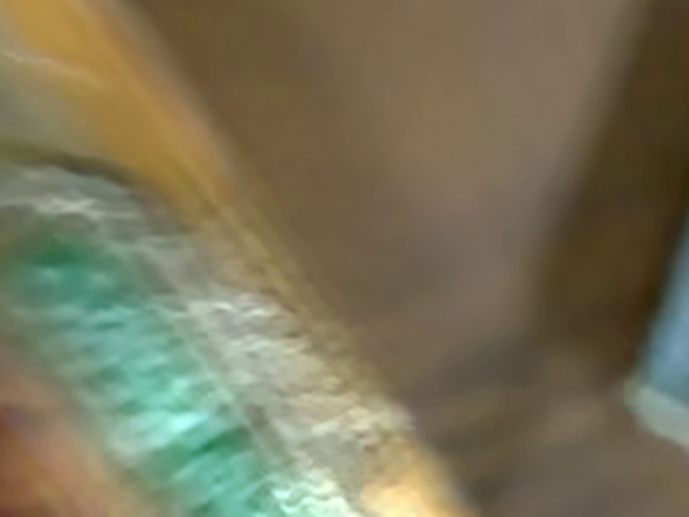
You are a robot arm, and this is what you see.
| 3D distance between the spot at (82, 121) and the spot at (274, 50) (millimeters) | 46 |
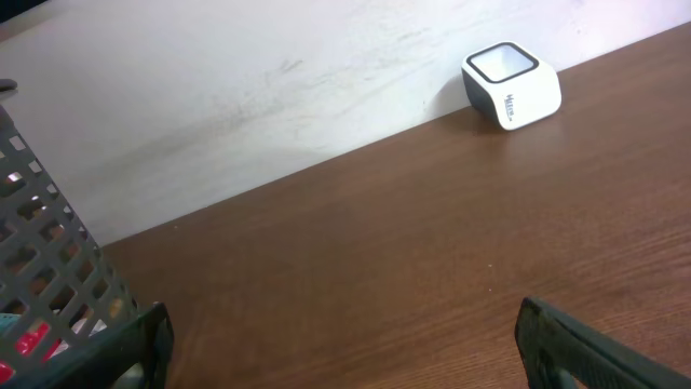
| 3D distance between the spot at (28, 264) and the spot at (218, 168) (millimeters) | 381 |
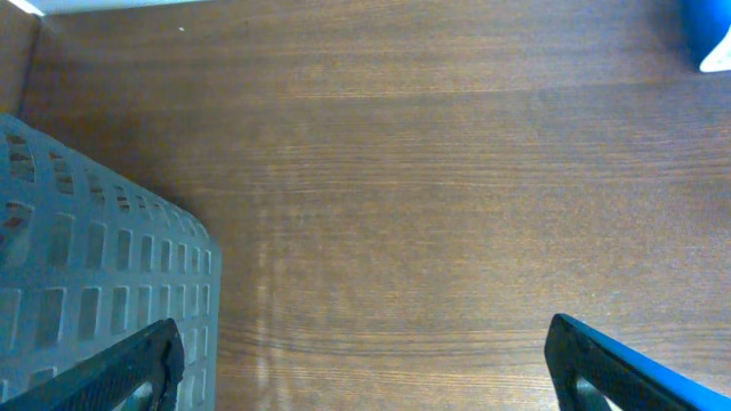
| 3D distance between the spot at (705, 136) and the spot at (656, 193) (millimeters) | 77 |
